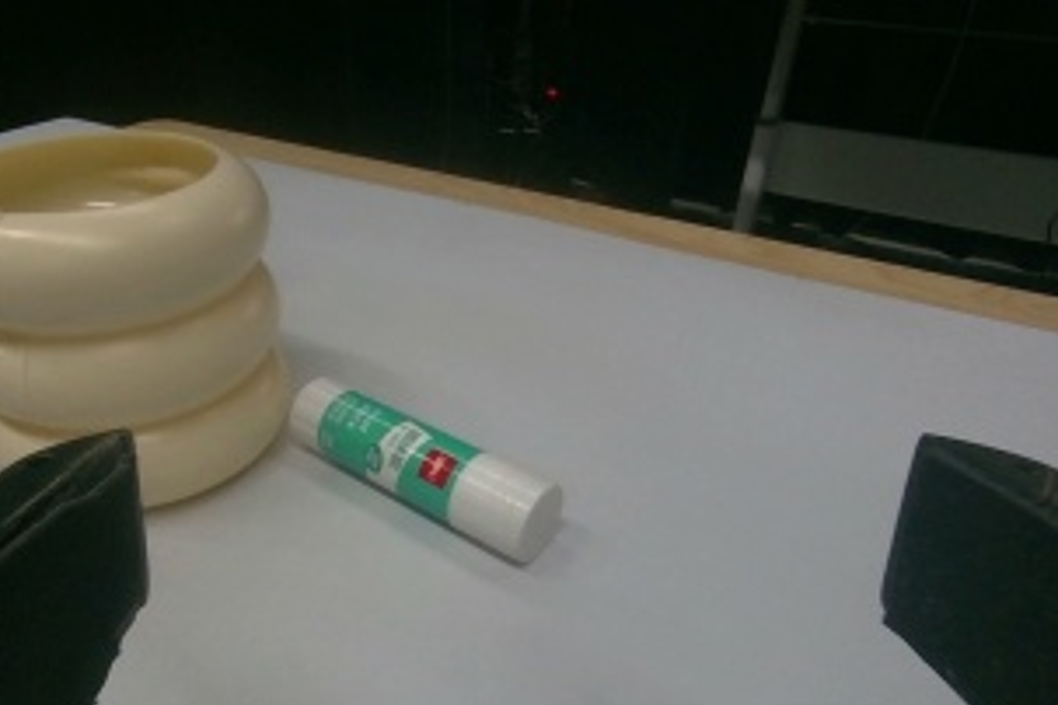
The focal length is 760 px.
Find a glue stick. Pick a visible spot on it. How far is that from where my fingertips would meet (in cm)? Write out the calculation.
Where the fingertips would meet: pixel (495, 462), depth ≈ 11.2 cm
Glue stick: pixel (466, 486), depth ≈ 22.6 cm
Forward = object depth − fingertip depth = 22.6 − 11.2 = 11.4 cm
Right of the fingertips ≈ 0.0 cm
Down from the fingertips ≈ 1.4 cm
Total distance = √(forward² + right² + down²) = √(11.4² + 0.0² + 1.4²) = 11.5 cm
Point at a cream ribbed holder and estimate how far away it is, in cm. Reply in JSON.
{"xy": [89, 235], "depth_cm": 19.3}
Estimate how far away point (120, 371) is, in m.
0.211
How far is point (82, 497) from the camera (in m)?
0.072
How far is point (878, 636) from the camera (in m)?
0.206
